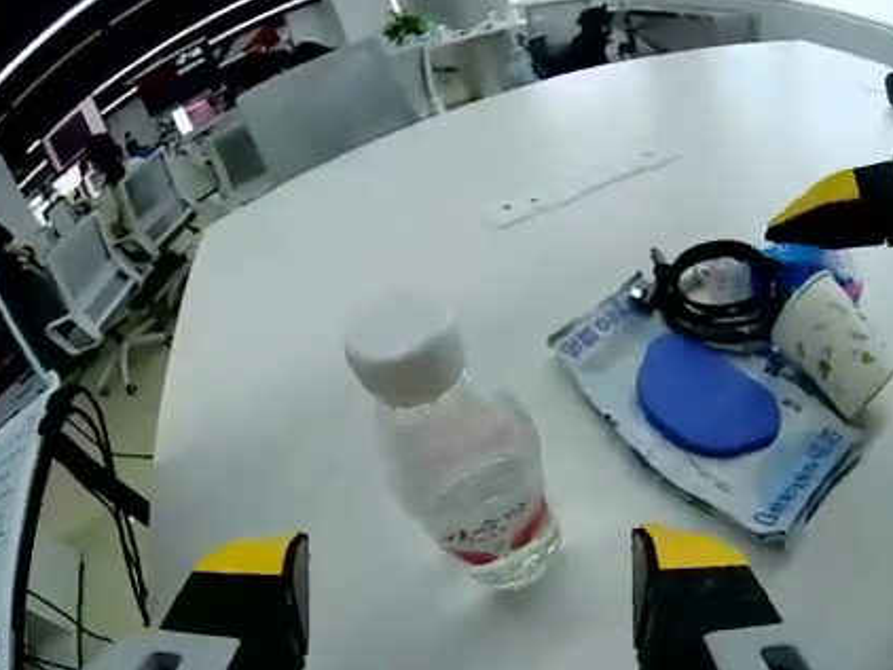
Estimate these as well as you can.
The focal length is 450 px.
Measure the width of the smooth white plastic cap from the image. Answer in mm.

29

Pick the nearer of the smooth white plastic cap and the blue disc.

smooth white plastic cap

what is distance of the bottle to the camera
Answer in mm.

132

